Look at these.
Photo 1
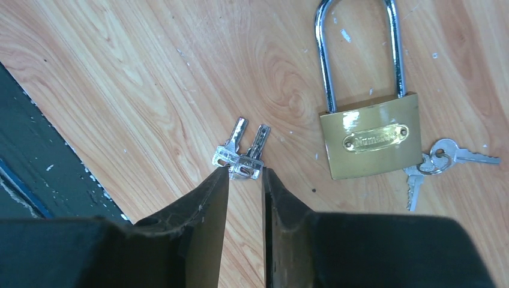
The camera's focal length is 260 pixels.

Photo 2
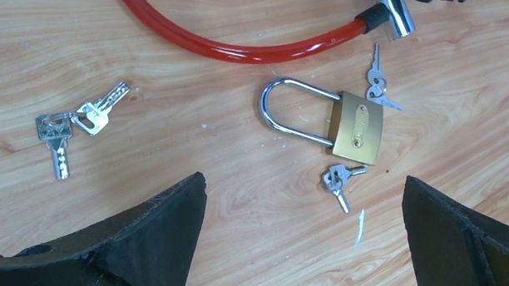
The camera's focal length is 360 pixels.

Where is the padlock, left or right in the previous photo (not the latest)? right
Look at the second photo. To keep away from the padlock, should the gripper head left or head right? left
